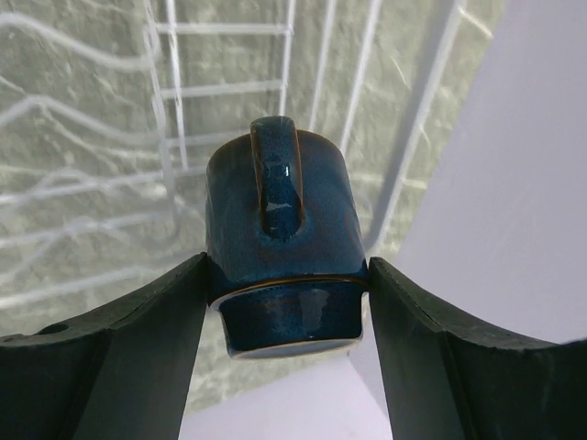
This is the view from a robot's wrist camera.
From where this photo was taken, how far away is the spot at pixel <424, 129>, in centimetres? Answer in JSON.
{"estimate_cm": 32.9}
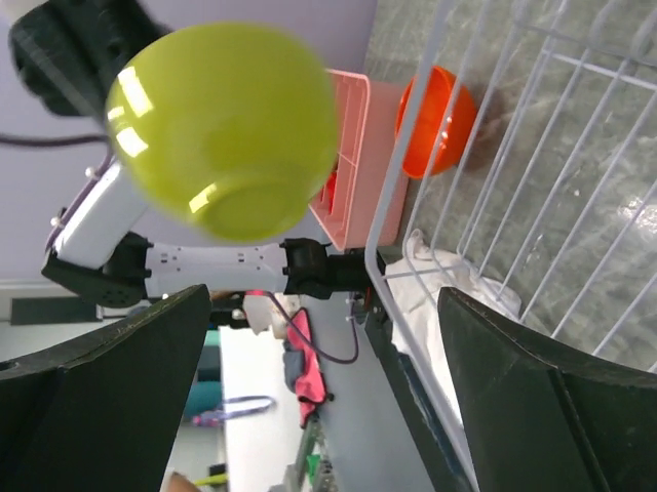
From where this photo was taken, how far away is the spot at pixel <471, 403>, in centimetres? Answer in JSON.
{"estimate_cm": 11.3}
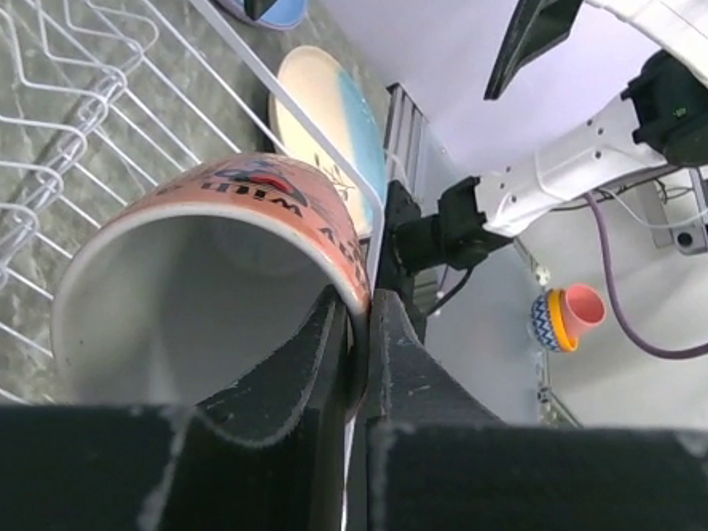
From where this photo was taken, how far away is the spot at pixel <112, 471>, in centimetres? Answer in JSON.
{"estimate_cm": 3.3}
